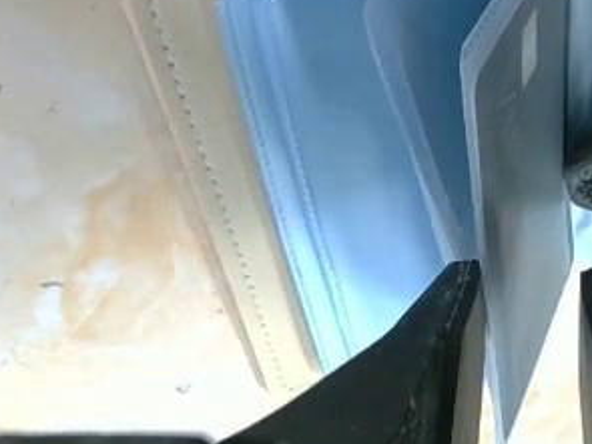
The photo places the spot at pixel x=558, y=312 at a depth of 218 mm.
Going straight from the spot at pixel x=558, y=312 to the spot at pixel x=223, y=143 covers 104 mm.
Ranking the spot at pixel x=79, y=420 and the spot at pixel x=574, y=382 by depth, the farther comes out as the spot at pixel x=574, y=382.
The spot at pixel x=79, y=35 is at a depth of 144 mm.
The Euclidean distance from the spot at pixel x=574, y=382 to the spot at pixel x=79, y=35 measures 164 mm.
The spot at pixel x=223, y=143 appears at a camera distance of 162 mm.
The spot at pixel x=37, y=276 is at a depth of 168 mm.
